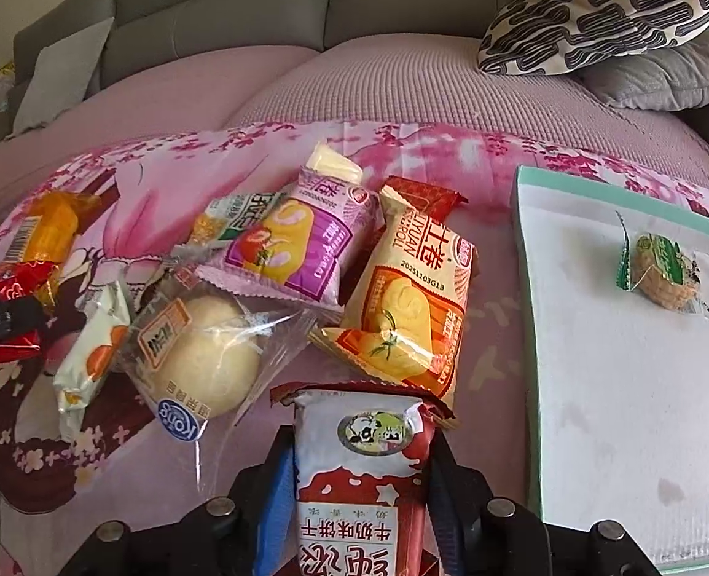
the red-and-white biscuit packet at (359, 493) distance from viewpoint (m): 0.093
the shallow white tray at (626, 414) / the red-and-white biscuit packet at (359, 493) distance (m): 0.133
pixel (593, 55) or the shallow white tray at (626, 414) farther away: pixel (593, 55)
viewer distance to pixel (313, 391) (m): 0.104
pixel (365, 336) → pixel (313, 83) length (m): 0.446
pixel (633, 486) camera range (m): 0.113
